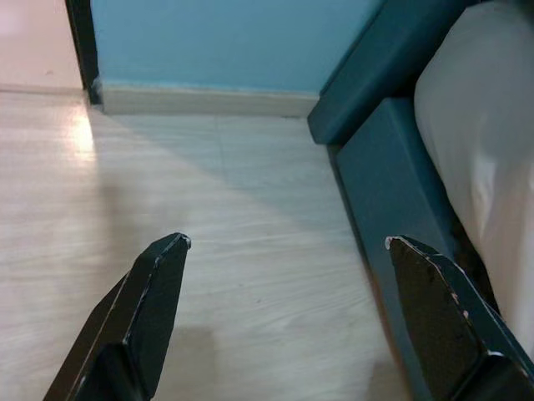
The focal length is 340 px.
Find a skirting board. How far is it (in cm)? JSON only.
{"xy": [121, 99], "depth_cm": 65.2}
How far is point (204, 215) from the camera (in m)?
0.66
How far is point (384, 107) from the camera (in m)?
0.62
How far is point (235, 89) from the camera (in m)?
0.72
